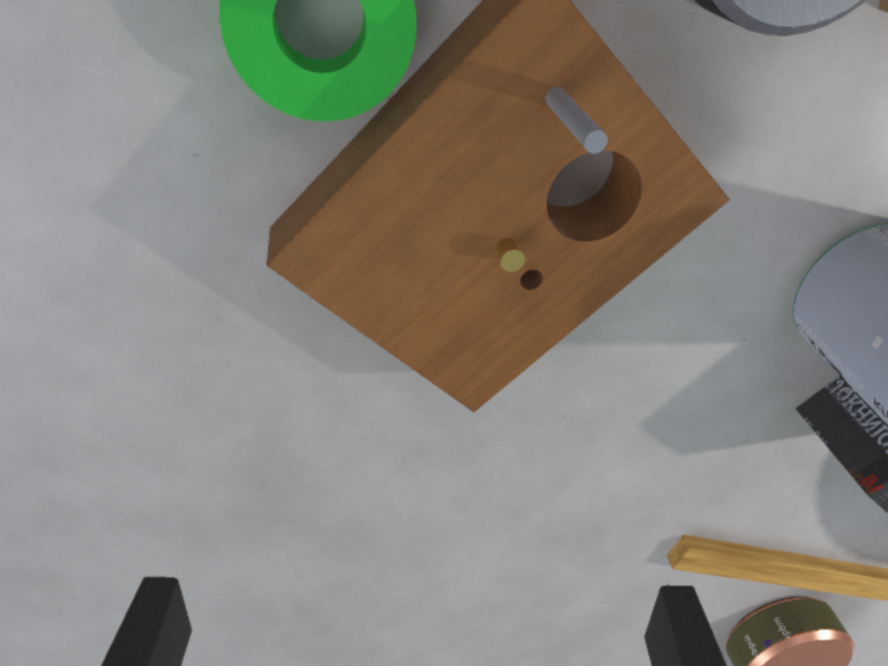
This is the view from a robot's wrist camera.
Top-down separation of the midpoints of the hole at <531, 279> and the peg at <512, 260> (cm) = 1.9
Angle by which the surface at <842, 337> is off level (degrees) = 90
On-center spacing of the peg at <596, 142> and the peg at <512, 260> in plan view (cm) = 6.2
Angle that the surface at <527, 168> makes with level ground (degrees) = 0
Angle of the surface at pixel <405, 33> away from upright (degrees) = 90
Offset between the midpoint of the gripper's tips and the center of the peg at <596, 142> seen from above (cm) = 8.2
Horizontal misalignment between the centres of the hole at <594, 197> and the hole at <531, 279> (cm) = 4.2
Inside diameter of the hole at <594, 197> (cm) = 3.9
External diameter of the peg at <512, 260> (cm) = 1.0
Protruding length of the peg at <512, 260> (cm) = 1.0
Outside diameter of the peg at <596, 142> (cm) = 0.7
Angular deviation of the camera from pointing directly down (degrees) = 36
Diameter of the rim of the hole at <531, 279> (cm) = 1.0
